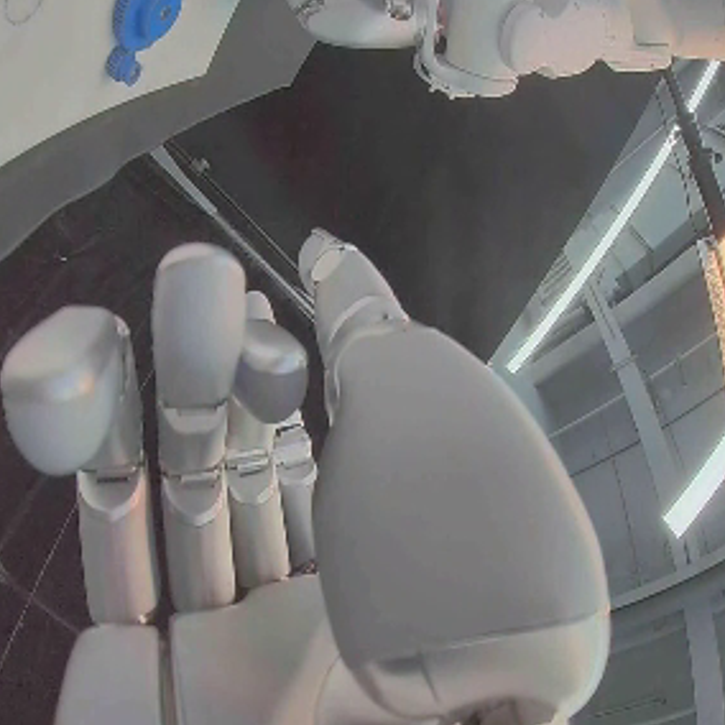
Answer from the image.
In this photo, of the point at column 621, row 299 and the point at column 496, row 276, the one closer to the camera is the point at column 496, row 276.
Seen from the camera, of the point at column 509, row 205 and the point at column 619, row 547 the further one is the point at column 619, row 547.
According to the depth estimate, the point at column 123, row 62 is 7 in from the camera.
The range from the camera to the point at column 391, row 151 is 38 in.
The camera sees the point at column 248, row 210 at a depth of 41 in.
